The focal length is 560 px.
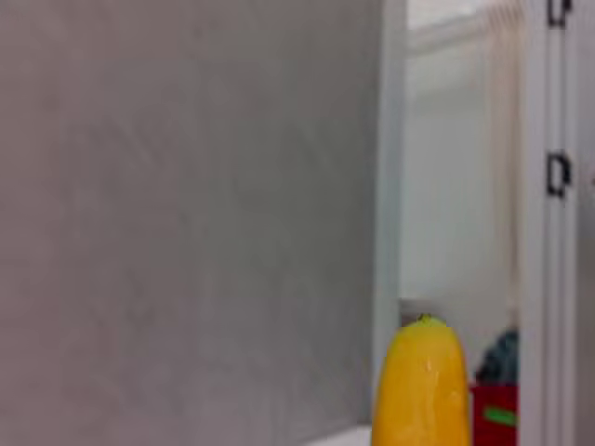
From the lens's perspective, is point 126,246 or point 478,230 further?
point 478,230

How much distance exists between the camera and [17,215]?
0.500m

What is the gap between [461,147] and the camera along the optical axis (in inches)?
66.07

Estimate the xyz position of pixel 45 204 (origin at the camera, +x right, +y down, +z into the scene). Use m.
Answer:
(-0.223, -0.019, 0.517)

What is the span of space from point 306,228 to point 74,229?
0.312 m

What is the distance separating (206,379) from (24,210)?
270mm

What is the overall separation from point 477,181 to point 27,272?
138.4 cm

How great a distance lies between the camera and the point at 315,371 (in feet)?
2.512

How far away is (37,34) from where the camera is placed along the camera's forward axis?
0.514 metres

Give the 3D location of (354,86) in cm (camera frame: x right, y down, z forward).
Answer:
(9.2, -20.2, 82.4)

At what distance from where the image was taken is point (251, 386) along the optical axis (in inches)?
26.98

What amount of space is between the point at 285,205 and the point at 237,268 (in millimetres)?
109

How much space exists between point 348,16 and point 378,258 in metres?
0.358

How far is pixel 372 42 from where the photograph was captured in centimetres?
85.5

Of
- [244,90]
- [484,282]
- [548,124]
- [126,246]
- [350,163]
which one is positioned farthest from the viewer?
[484,282]

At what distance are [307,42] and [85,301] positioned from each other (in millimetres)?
437

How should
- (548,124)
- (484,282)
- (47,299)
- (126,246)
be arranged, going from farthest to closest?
(484,282) > (548,124) > (126,246) > (47,299)

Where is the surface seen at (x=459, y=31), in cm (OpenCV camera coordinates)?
(50.4, -58.3, 171.0)

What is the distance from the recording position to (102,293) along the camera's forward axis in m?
0.554

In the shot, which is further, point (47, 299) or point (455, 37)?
point (455, 37)

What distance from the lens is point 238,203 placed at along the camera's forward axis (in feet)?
2.204

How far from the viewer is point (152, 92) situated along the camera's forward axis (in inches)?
23.36

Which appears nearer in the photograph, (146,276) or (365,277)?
(146,276)
